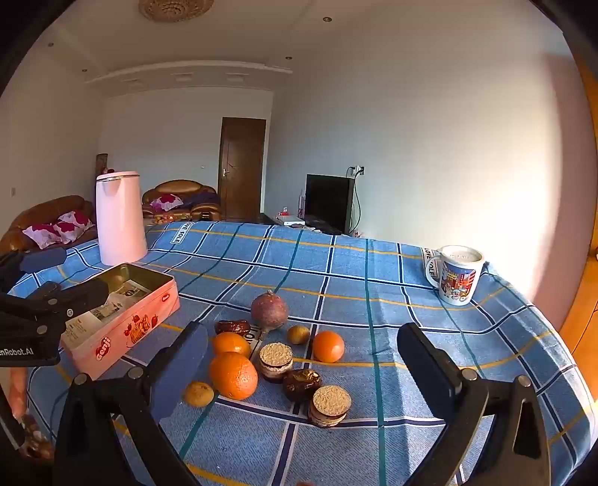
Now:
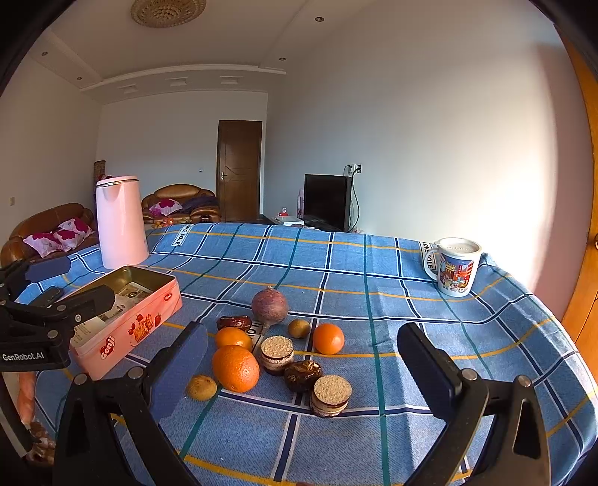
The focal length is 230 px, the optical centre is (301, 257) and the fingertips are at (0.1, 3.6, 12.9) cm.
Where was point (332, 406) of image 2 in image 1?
[330, 417]
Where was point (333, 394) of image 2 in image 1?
[332, 405]
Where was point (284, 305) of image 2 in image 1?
[284, 311]
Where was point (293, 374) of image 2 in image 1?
[292, 383]
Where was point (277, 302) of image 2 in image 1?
[277, 308]
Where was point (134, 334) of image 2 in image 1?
[130, 335]
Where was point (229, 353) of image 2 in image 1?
[227, 359]
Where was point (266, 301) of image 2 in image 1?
[265, 306]
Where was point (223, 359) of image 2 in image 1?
[221, 366]
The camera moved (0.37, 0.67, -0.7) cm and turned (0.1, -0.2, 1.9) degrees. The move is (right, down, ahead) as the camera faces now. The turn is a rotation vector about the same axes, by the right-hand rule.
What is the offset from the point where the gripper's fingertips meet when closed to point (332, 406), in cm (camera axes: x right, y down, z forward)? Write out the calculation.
Match in image 1: (330, 417)
Lens distortion: too large to triangulate
Depth by eye ≈ 15.6 cm
Right of the camera ≈ 2.4 cm
Down from the camera ≈ 11.9 cm
Offset = (right, down, depth) - fingertips = (2.4, 11.9, 15.6) - (0.1, 3.6, 12.9) = (2.3, 8.3, 2.7) cm
Between the fingers? no
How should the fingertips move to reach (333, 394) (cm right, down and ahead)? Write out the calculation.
Match in image 1: (332, 405)
Lens distortion: too large to triangulate
Depth by eye ≈ 16.4 cm
Right of the camera ≈ 2.6 cm
Down from the camera ≈ 11.2 cm
Offset = (right, down, depth) - fingertips = (2.6, 11.2, 16.4) - (0.1, 3.6, 12.9) = (2.5, 7.6, 3.5) cm
Between the fingers? no
